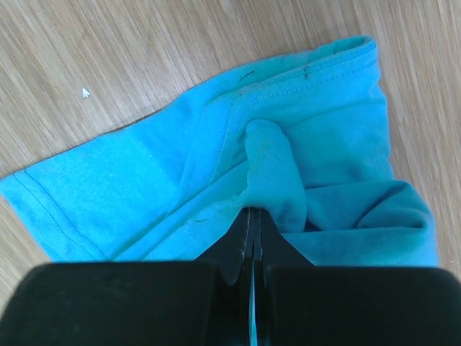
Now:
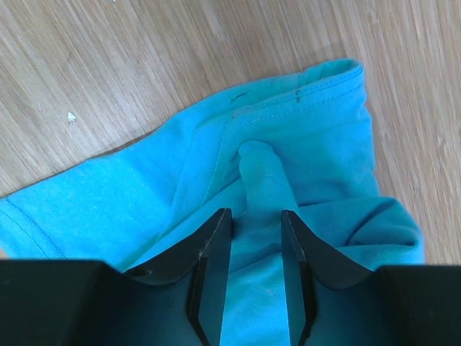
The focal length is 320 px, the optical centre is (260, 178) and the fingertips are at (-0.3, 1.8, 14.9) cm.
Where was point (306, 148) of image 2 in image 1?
[315, 128]
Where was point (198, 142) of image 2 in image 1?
[205, 119]
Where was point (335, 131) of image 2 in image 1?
[347, 111]
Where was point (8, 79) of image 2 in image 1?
[28, 55]
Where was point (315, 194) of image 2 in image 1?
[323, 176]
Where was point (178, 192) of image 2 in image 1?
[186, 171]
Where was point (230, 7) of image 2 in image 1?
out of view
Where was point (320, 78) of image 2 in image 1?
[330, 54]
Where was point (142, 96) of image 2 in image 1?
[152, 73]
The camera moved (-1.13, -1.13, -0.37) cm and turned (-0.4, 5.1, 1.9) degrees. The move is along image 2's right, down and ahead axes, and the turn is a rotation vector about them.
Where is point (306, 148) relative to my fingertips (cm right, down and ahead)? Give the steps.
Same point in image 1: (315, 128)
Lens distortion: small
Corrected for the turn = (315, 128) rotated by (0.4, -5.1, -1.9) degrees = (284, 125)
Shift in y = 125 - 148 = -23 px
Pixels from centre = 125 - 178 = -53 px
Depth = (focal length * move down - pixels from centre * move ahead) / shift = (320 * (-1.13) - (-53) * (-0.37)) / (-23) = (-361.6 - 19.61) / (-23) = -381.21 / (-23) = 16.6 cm
Right of the camera = (x - centre x) * depth / focal length = (306 - 260) * 16.6 / 320 = 2.4 cm
Down from the camera = (y - centre y) * depth / focal length = (148 - 178) * 16.6 / 320 = -1.6 cm
From the fingertips = (right, down, depth) - fingertips = (2.4, -1.6, 16.6) - (-0.3, 1.8, 14.9) = (2.7, -3.4, 1.7) cm
Would the fingertips close on that exact spot? no
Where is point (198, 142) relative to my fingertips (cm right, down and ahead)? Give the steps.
Same point in image 1: (205, 119)
Lens distortion: small
Corrected for the turn = (205, 119) rotated by (0.4, -5.1, -1.9) degrees = (173, 118)
Shift in x = 173 - 198 = -25 px
Pixels from centre = 173 - 260 = -87 px
Depth = (focal length * move right - pixels from centre * move ahead) / shift = (320 * (-1.13) - (-87) * (-0.37)) / (-25) = (-361.6 - 32.19) / (-25) = -393.79 / (-25) = 15.8 cm
Right of the camera = (x - centre x) * depth / focal length = (198 - 260) * 15.8 / 320 = -3.1 cm
Down from the camera = (y - centre y) * depth / focal length = (142 - 178) * 15.8 / 320 = -1.8 cm
From the fingertips = (right, down, depth) - fingertips = (-3.1, -1.8, 15.8) - (-0.3, 1.8, 14.9) = (-2.8, -3.6, 0.9) cm
Would the fingertips close on that exact spot? no
